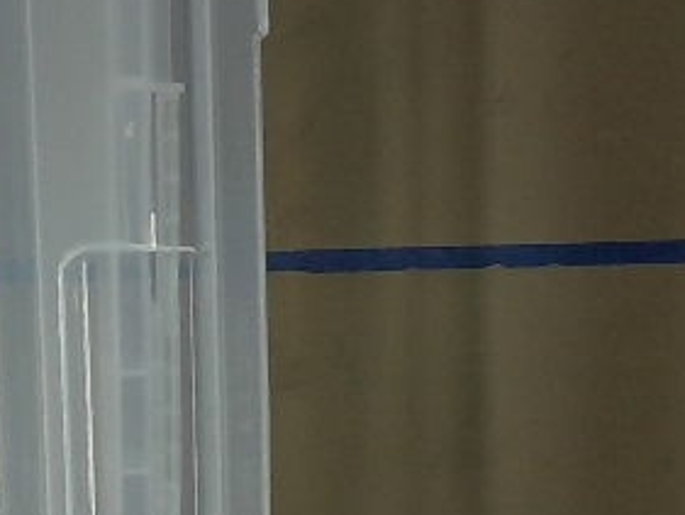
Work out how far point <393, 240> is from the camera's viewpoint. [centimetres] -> Depth: 49.2 centimetres.
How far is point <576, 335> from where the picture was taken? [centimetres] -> It's about 50.9 centimetres away.
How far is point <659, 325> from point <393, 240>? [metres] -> Close to 0.122 metres.
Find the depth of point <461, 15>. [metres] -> The camera is 0.488 metres from point <461, 15>.
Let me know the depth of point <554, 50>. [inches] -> I'd say 19.5 inches.
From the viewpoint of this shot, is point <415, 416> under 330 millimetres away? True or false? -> false
